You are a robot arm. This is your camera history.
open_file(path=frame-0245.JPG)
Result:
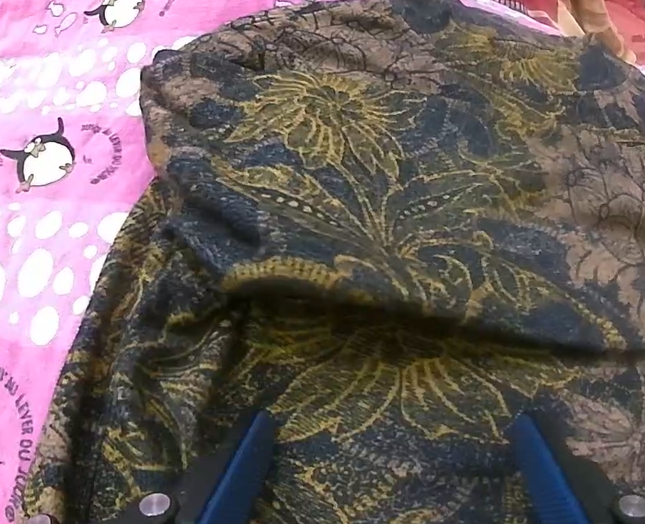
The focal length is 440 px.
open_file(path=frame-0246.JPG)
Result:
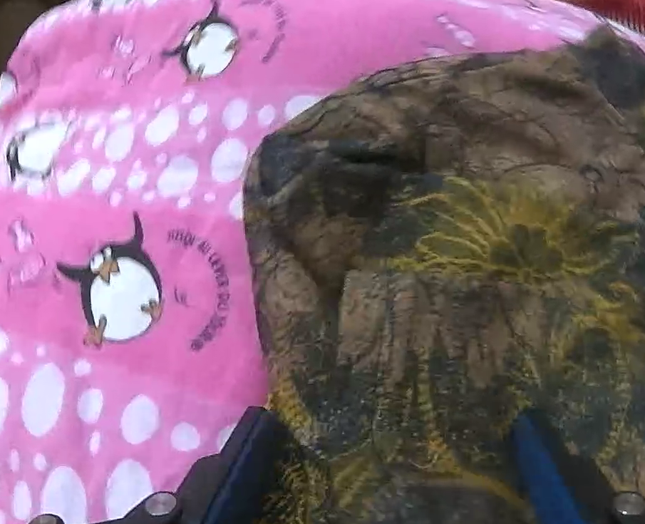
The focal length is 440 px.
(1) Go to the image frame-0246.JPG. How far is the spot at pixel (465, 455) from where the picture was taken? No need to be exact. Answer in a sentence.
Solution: The camera sees the spot at pixel (465, 455) at a depth of 94 mm.
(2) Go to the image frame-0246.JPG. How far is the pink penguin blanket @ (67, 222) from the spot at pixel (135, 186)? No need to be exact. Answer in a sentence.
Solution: The distance from the pink penguin blanket @ (67, 222) to the spot at pixel (135, 186) is 36 mm.
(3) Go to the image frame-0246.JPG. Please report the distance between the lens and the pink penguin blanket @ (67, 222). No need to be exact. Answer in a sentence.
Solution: The range from the camera to the pink penguin blanket @ (67, 222) is 171 mm.
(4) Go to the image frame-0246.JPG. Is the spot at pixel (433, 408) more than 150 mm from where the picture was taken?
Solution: no
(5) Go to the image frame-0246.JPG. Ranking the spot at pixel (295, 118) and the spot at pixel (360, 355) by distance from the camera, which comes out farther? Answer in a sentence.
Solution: Of the spot at pixel (295, 118) and the spot at pixel (360, 355), the one sitting further away is the spot at pixel (295, 118).
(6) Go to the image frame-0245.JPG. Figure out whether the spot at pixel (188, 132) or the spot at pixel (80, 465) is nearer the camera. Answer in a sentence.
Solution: Between the spot at pixel (80, 465) and the spot at pixel (188, 132), the one closer to the camera is the spot at pixel (80, 465).
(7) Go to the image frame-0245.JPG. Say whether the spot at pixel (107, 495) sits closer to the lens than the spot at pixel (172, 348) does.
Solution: yes
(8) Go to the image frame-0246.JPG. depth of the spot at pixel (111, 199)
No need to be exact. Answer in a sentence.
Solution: Along the camera's viewing axis, the spot at pixel (111, 199) is 179 mm out.
